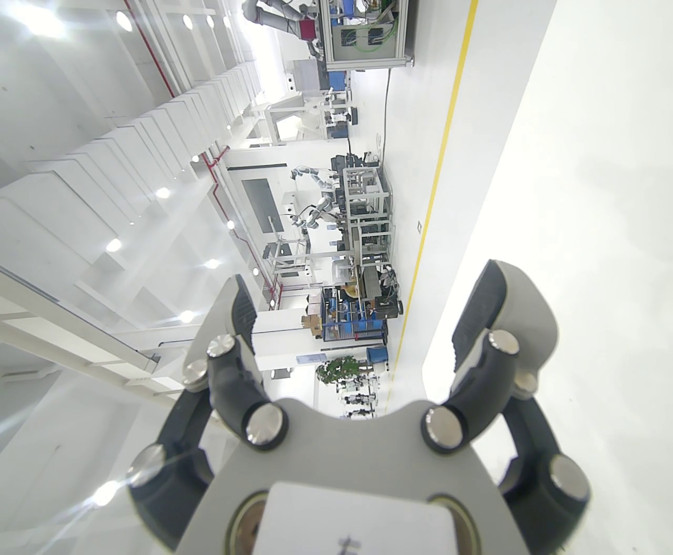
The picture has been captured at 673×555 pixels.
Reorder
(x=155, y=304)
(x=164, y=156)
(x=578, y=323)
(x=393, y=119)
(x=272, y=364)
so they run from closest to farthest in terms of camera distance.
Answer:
(x=578, y=323) < (x=393, y=119) < (x=164, y=156) < (x=155, y=304) < (x=272, y=364)

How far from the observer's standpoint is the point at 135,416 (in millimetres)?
4299

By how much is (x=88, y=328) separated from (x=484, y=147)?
539.6cm

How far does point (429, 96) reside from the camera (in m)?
2.156

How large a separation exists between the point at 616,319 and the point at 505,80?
1.544 metres

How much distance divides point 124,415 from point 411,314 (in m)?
5.309

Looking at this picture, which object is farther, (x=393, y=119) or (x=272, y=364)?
(x=272, y=364)

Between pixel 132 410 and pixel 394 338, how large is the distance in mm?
5034

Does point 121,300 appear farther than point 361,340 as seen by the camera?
No

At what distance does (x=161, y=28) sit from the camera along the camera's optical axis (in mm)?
4111

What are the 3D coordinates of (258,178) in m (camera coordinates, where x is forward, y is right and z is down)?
(6.567, -2.756, -2.289)

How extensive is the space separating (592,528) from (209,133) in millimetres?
6278

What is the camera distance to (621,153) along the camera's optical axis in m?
0.183

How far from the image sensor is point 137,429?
4.237 m

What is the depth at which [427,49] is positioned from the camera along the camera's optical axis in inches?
81.90

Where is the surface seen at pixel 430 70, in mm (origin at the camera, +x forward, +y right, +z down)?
(2092, 658, -1691)

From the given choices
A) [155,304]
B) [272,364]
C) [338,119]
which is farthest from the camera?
[338,119]

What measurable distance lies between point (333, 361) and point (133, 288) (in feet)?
13.825

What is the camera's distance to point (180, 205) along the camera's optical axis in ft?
15.510

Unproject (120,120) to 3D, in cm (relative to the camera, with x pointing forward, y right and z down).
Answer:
(389.8, -393.7, -232.8)

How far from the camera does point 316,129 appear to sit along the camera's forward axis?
6.570m

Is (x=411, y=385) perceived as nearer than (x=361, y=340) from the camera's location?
Yes

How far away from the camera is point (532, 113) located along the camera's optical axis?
26.0 cm
